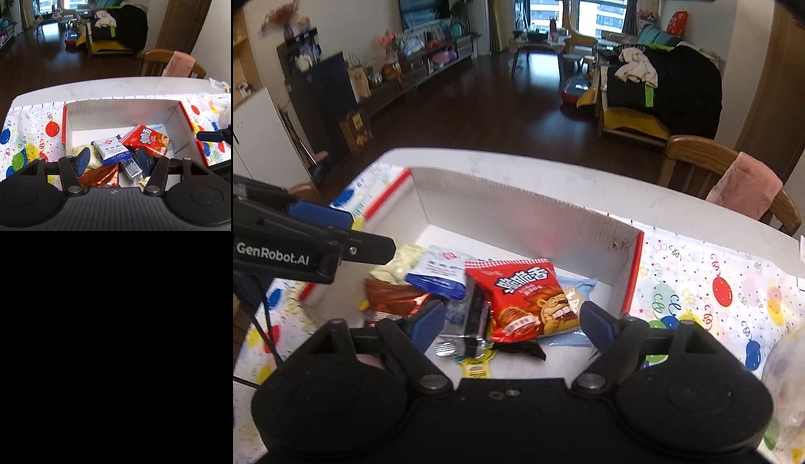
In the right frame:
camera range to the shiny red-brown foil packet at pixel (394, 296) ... 25 centimetres
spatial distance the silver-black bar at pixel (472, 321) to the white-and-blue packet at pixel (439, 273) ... 6 centimetres
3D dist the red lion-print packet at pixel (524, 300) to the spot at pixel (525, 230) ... 9 centimetres
